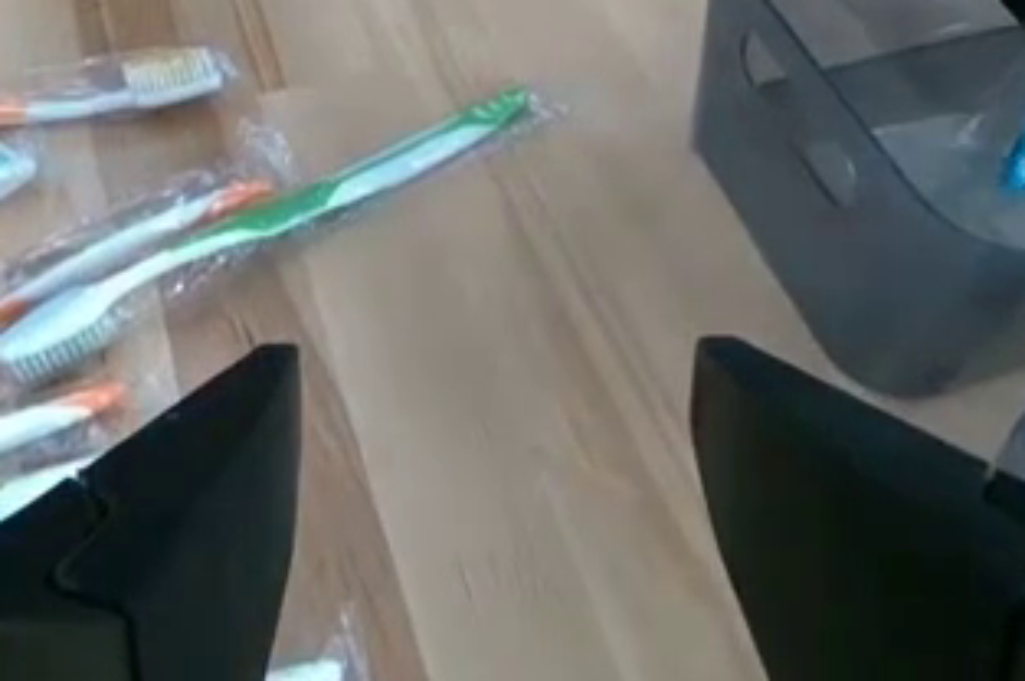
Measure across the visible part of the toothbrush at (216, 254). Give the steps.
Physical size: about 19.1 cm
Edge pixels: (2, 362), (532, 97)
Size in pixels = sqrt((532 - 2)^2 + (362 - 97)^2) = 593 px
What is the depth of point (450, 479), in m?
0.281
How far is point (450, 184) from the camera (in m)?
0.346
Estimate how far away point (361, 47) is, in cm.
38.6
